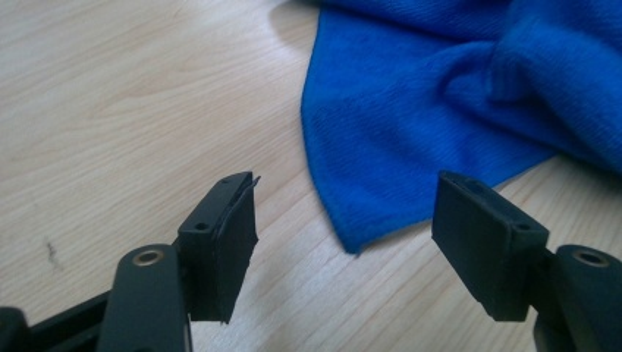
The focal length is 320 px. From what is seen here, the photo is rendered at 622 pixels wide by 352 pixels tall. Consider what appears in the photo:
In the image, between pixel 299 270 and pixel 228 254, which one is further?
pixel 299 270

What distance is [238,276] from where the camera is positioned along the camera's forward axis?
8.0 cm

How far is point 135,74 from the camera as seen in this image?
18.6 cm

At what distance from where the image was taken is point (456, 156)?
14.6 centimetres

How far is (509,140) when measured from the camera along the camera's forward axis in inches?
5.90

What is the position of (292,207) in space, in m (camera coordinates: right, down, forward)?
(-0.008, 0.014, 0.138)

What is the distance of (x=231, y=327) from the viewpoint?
115 mm

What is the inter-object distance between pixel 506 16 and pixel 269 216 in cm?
15.5

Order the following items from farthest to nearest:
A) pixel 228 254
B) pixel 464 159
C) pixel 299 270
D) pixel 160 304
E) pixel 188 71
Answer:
1. pixel 188 71
2. pixel 464 159
3. pixel 299 270
4. pixel 228 254
5. pixel 160 304

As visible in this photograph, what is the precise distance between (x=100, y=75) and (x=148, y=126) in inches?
2.22

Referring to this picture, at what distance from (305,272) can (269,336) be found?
1.02 inches

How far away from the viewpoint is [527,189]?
138mm

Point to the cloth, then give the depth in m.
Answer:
[351, 242], 0.127 m

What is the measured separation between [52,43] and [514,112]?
274 millimetres

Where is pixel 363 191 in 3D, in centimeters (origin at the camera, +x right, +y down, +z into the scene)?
(2.2, 0.7, 13.9)

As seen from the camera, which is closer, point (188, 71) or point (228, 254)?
point (228, 254)

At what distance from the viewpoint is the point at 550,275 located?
2.44 inches

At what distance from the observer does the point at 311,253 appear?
0.128 meters
